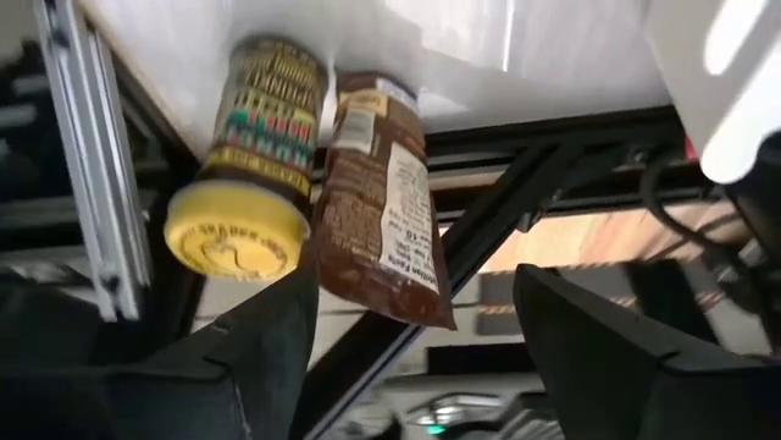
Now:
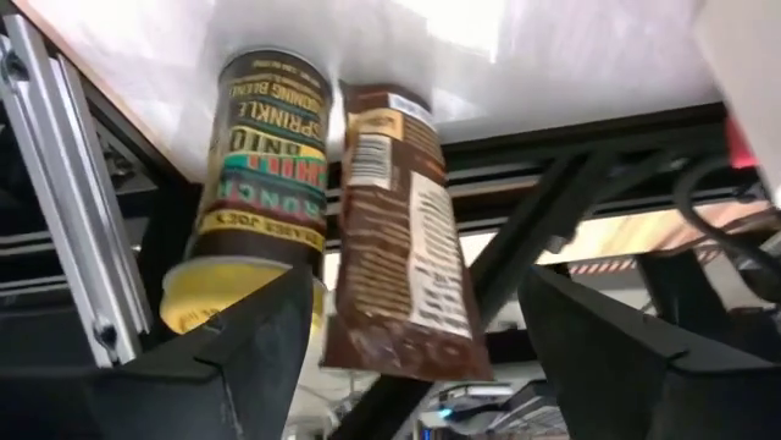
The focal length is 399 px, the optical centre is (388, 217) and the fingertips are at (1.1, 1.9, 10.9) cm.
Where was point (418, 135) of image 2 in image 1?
[400, 114]
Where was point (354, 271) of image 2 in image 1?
[331, 210]
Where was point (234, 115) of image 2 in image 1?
[240, 81]
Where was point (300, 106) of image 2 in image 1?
[297, 79]
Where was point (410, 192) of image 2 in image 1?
[389, 159]
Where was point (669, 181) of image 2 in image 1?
[635, 181]
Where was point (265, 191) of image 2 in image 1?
[261, 139]
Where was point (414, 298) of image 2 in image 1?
[385, 245]
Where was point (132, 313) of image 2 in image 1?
[137, 269]
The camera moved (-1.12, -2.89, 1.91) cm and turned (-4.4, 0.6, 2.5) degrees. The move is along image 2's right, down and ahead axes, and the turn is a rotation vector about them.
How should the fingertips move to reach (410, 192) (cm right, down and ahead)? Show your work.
Match in image 1: (389, 159)
Lens distortion: small
Without the rotation = (389, 159) rotated by (4.4, -0.6, -2.5) degrees = (382, 127)
Disparity in y = 127 - 192 = -65 px
Pixels from centre = 127 - 217 = -90 px
Depth = (focal length * move down - pixels from centre * move ahead) / disparity = (399 * (-2.89) - (-90) * 1.91) / (-65) = (-1153.11 - (-171.9)) / (-65) = -981.21 / (-65) = 15.1 cm
Right of the camera = (x - centre x) * depth / focal length = (410 - 388) * 15.1 / 399 = 0.8 cm
Down from the camera = (y - centre y) * depth / focal length = (192 - 217) * 15.1 / 399 = -0.9 cm
Offset = (right, down, depth) - fingertips = (0.8, -0.9, 15.1) - (1.1, 1.9, 10.9) = (-0.3, -2.8, 4.2) cm
Between the fingers? no
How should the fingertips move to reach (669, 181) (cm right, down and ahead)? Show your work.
Match in image 1: (635, 181)
Lens distortion: small
Without the rotation = (635, 181) rotated by (4.4, -0.6, -2.5) degrees = (629, 139)
Disparity in y = 139 - 181 = -42 px
Pixels from centre = 139 - 217 = -78 px
Depth = (focal length * move down - pixels from centre * move ahead) / disparity = (399 * (-2.89) - (-78) * 1.91) / (-42) = (-1153.11 - (-148.98)) / (-42) = -1004.13 / (-42) = 23.9 cm
Right of the camera ~ 17.1 cm
Down from the camera ~ -2.2 cm
Offset = (right, down, depth) - fingertips = (17.1, -2.2, 23.9) - (1.1, 1.9, 10.9) = (16.0, -4.1, 13.0) cm
Between the fingers? no
